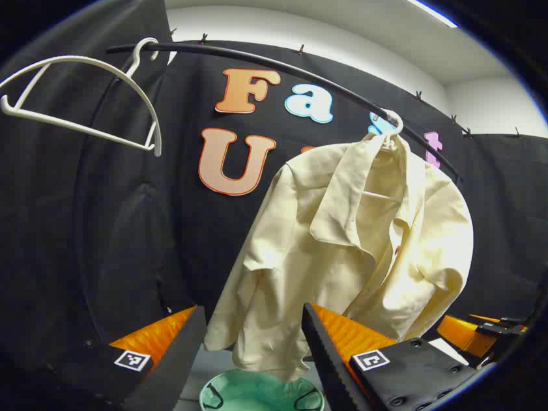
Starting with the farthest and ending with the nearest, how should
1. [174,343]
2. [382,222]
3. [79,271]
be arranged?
[79,271]
[382,222]
[174,343]

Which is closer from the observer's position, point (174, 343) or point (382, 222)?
point (174, 343)

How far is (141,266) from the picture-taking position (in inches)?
32.22

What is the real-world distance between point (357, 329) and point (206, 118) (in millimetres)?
937

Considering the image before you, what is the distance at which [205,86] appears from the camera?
794 mm

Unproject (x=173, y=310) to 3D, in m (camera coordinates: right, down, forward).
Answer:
(-0.565, 0.684, 0.954)

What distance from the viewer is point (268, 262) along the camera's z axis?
1.059ft

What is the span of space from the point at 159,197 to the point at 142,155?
0.250 m

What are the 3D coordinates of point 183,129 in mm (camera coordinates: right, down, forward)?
(-408, -408, 841)

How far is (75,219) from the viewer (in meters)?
0.457

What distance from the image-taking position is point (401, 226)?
25.7 cm

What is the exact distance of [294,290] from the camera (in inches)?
13.72

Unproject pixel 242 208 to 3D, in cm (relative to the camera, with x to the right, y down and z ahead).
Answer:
(-13.7, 1.6, 89.2)

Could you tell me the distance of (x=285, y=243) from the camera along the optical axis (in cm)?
33.8

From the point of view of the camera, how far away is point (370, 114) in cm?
87.4

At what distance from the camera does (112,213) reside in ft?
2.138

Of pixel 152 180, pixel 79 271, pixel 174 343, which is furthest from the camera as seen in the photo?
pixel 152 180

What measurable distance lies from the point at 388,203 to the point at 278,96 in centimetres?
77.4

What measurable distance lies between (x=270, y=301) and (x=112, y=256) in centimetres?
71.7

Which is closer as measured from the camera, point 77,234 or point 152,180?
point 77,234

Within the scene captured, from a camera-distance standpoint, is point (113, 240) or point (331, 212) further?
point (113, 240)

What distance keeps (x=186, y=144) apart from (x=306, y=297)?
0.851 meters

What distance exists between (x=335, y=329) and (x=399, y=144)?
34.4cm
